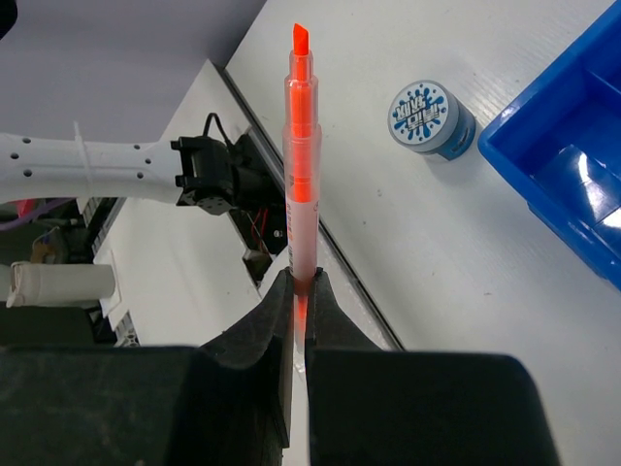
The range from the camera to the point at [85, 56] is 58.2 cm.
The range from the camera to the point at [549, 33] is 35.2 cm.
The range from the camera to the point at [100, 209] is 95.0 cm.
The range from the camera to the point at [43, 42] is 54.1 cm.
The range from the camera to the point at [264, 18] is 61.2 cm.
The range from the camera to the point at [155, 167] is 42.2 cm.
